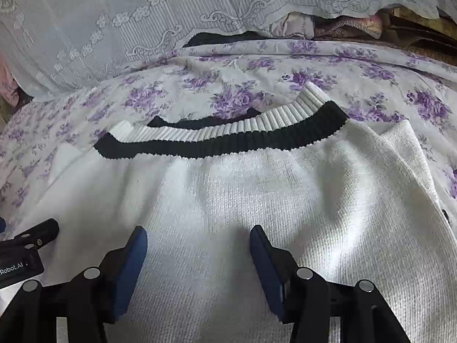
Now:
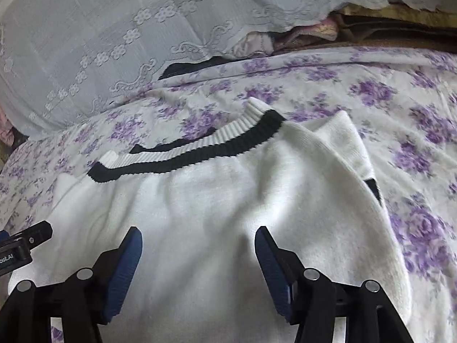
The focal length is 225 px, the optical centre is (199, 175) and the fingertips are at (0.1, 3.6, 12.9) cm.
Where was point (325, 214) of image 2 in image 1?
[406, 249]
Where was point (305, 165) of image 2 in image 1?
[378, 179]
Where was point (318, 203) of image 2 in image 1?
[397, 232]
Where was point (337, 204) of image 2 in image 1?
[417, 238]
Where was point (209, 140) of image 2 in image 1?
[253, 125]
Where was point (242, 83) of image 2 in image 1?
[287, 63]
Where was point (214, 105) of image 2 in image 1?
[254, 83]
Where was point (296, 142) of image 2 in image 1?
[364, 147]
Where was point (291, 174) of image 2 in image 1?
[365, 189]
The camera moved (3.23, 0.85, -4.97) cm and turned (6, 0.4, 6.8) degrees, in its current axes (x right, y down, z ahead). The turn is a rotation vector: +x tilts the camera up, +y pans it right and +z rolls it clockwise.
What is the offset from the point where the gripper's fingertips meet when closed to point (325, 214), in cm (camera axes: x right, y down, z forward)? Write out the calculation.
Same point in image 1: (406, 249)
Lens distortion: too large to triangulate
Estimated depth ≈ 12.3 cm
Right of the camera ≈ 7.9 cm
Down from the camera ≈ 2.4 cm
Offset = (right, down, depth) − fingertips = (7.9, 2.4, 12.3) − (0.1, 3.6, 12.9) = (7.8, -1.2, -0.6) cm
Is that point where the fingertips would close? no
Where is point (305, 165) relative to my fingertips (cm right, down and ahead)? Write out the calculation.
Same point in image 1: (378, 179)
Lens distortion: too large to triangulate
Estimated depth ≈ 16.1 cm
Right of the camera ≈ 8.3 cm
Down from the camera ≈ -0.8 cm
Offset = (right, down, depth) − fingertips = (8.3, -0.8, 16.1) − (0.1, 3.6, 12.9) = (8.2, -4.4, 3.2) cm
Is that point where the fingertips would close? no
